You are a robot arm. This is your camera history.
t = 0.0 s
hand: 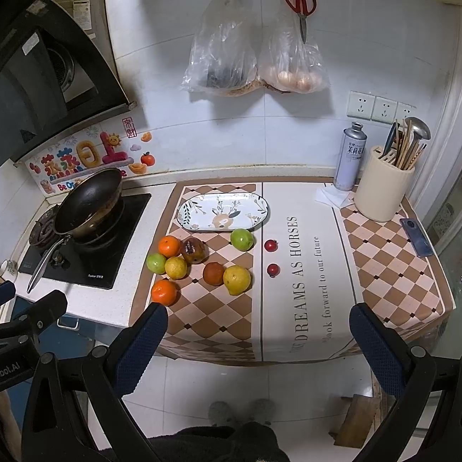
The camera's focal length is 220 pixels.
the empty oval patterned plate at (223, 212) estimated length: 283 mm
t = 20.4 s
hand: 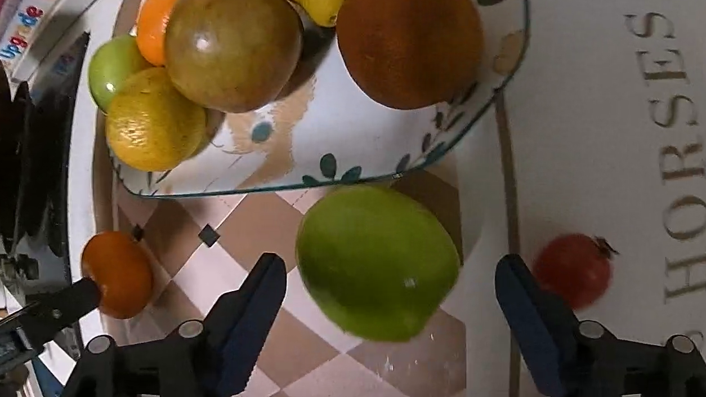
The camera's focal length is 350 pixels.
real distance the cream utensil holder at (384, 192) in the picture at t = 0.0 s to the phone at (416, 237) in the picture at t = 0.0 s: 197 mm
